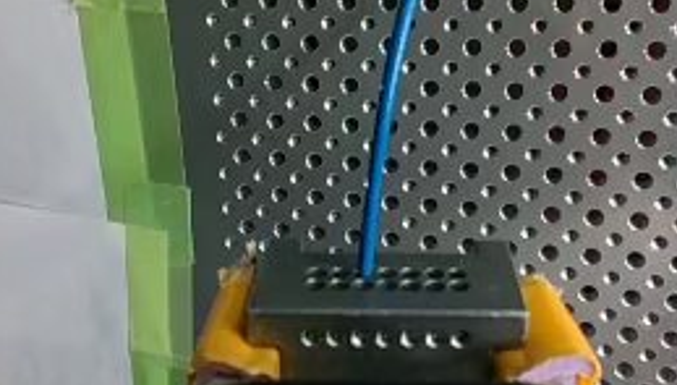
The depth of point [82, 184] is four hundred fifty millimetres.
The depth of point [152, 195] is four hundred thirty-nine millimetres.
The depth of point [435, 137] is three hundred eighty-two millimetres.
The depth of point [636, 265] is three hundred seventy-six millimetres.
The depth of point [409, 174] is three hundred ninety-one millimetres.
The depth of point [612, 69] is three hundred forty-eight millimetres.
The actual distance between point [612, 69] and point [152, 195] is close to two hundred forty-nine millimetres.
